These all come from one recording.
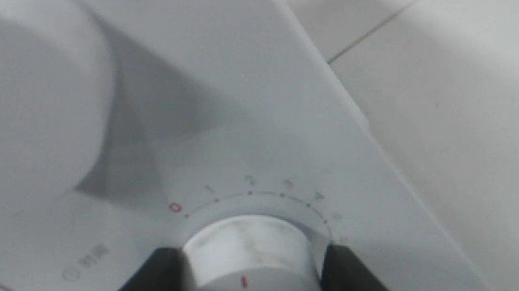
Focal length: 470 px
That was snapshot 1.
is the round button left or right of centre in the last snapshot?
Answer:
Left
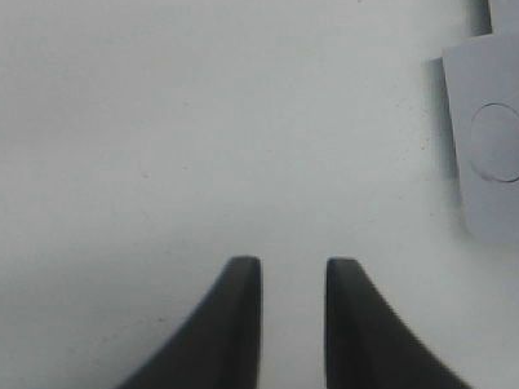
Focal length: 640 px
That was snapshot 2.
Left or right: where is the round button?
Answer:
Right
